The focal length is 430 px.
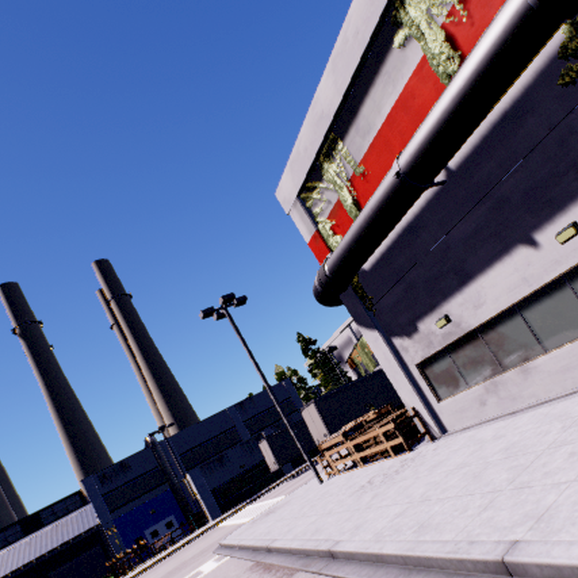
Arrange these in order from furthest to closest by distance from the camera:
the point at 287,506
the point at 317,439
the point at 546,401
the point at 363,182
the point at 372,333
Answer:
1. the point at 317,439
2. the point at 287,506
3. the point at 372,333
4. the point at 363,182
5. the point at 546,401

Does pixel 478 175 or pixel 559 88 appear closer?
pixel 559 88

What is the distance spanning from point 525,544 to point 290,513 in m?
13.5

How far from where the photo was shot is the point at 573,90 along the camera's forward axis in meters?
8.01

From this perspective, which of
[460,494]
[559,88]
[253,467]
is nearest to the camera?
[460,494]

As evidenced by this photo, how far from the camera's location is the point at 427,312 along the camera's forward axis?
506 inches

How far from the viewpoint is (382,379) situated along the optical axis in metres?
28.4

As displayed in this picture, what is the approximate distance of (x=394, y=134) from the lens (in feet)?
39.6

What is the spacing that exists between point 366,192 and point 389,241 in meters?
1.67

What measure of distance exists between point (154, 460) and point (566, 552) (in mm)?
49716

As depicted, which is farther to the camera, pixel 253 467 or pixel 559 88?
pixel 253 467

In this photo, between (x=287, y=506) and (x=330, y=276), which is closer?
(x=330, y=276)

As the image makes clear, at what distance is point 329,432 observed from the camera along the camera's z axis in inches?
1007

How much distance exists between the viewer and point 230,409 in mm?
52079

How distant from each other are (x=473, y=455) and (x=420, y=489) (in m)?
1.38

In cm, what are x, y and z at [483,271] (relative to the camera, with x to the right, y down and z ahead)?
(504, -43, 1072)

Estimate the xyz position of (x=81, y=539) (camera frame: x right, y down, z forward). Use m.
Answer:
(-22.56, 27.77, 48.06)

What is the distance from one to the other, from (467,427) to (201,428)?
4262 cm

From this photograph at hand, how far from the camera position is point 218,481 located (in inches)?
1596

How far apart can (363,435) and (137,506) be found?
3737cm

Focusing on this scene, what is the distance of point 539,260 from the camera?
30.7ft

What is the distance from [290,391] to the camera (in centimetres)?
5525

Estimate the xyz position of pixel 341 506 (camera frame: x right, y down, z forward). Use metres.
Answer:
(1.50, 6.20, 11.55)
